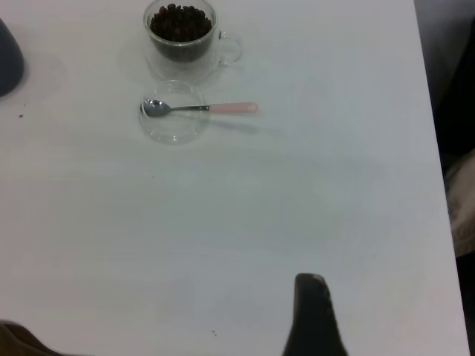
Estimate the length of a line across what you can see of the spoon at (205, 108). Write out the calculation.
True span ≈ 14.3 cm
Edges: (142, 108), (257, 108)
Span in pixels = 257 - 142 = 115 px
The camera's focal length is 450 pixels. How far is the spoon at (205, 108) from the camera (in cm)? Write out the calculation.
Depth = focal length · true span / span in pixels = 450 · 14.3 / 115 = 56.0 cm
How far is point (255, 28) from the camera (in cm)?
64.6
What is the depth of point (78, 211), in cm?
49.8
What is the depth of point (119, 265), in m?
0.47
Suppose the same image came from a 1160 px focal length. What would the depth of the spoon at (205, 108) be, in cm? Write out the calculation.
Depth = focal length · true span / span in pixels = 1160 · 14.3 / 115 = 144.2 cm
